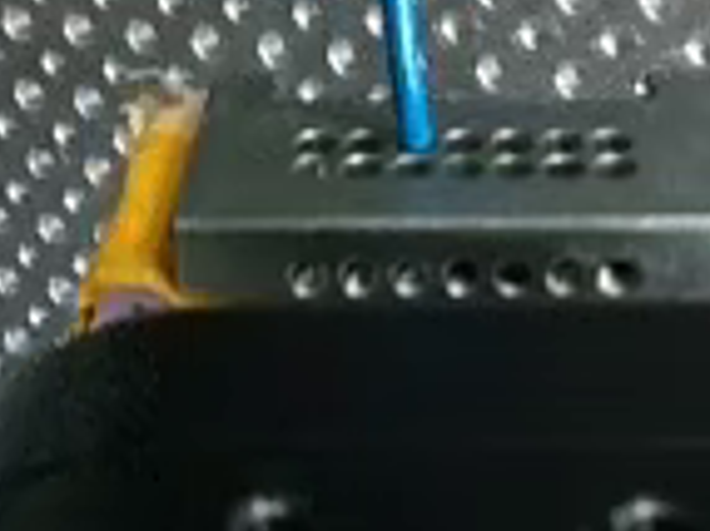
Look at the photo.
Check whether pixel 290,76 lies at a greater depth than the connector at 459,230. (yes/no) Yes.
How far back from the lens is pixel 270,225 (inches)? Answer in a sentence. The depth of pixel 270,225 is 4.7 in.
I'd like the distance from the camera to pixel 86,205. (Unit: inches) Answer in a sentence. Measured from the camera, pixel 86,205 is 17.0 in away.
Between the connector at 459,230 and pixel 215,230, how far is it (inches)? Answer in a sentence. Going straight from pixel 215,230 to the connector at 459,230 covers 0.8 in.
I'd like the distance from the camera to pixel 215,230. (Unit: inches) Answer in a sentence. The z-distance from the camera to pixel 215,230 is 4.7 in.
